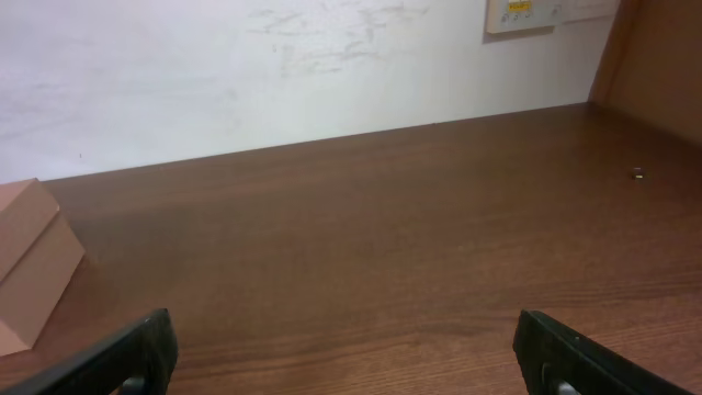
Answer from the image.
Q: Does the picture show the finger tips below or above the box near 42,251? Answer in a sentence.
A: In the picture, the finger tips are below the box near 42,251.
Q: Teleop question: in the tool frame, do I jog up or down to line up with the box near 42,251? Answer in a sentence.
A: To aim directly at the box near 42,251, the end effector must shift, in its own frame, down.
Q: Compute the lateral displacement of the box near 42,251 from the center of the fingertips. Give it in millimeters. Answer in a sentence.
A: The left/right displacement of the box near 42,251 relative to the tool tip is 300 millimeters to the left.
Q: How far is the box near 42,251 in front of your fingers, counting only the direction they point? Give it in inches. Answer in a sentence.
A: The axial distance from the jaws to the box near 42,251 is 8.5 inches.
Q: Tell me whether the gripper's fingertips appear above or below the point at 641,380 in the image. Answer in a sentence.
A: The gripper's fingertips appear above the point at 641,380 in the image.
